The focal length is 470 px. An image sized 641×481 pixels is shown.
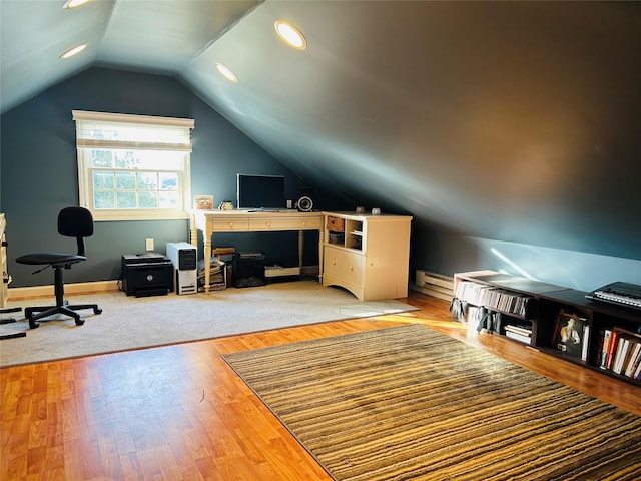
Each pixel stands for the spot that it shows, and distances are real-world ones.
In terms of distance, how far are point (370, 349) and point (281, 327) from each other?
31.2 inches

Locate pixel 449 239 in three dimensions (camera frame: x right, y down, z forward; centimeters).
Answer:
(130, -1, 471)

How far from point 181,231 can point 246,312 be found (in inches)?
62.5

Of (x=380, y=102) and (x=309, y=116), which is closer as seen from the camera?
(x=380, y=102)

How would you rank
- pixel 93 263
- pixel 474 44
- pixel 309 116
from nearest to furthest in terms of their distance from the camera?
1. pixel 474 44
2. pixel 309 116
3. pixel 93 263

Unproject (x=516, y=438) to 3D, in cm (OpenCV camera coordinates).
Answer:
(90, 91, 215)

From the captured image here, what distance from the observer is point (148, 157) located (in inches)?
198

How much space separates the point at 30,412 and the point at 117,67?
358 centimetres

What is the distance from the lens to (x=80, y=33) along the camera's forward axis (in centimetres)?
311

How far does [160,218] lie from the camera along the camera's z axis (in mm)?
5074

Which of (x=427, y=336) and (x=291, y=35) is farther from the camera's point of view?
(x=427, y=336)

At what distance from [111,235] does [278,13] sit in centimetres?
310

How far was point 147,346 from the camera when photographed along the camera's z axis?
3.22 m

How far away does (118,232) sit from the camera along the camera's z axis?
489cm

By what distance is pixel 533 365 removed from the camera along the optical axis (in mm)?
3082

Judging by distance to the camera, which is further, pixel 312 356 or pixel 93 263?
pixel 93 263

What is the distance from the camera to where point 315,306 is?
435 cm

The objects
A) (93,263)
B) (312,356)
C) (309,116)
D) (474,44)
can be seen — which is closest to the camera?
(474,44)

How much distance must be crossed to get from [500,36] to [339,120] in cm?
180

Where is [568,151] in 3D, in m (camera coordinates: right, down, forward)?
(1.32, -0.47, 2.49)

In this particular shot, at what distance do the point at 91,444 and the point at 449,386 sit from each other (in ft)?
6.13

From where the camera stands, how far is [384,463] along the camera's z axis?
6.39 ft

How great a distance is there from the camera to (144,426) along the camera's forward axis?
7.25 ft
